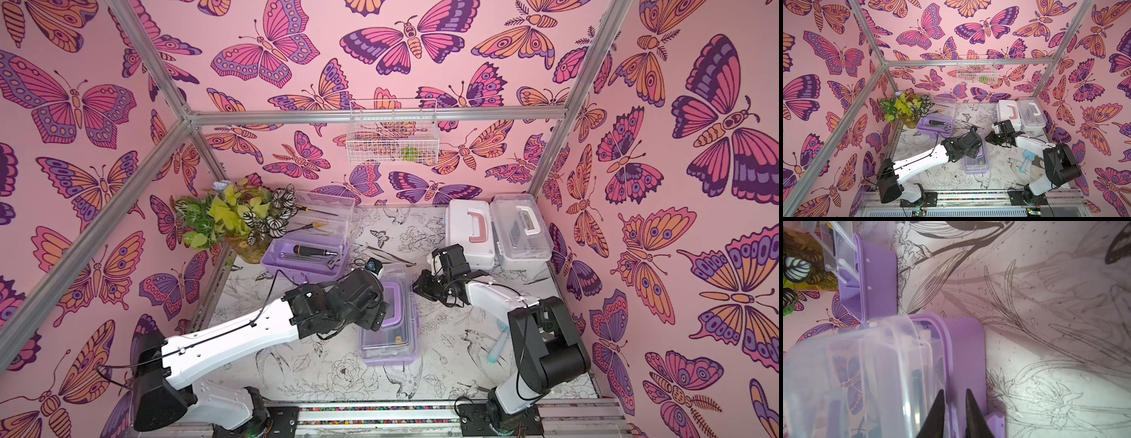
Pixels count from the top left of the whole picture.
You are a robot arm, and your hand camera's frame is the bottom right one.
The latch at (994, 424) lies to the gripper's right.
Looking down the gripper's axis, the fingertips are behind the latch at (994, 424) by 15 millimeters.
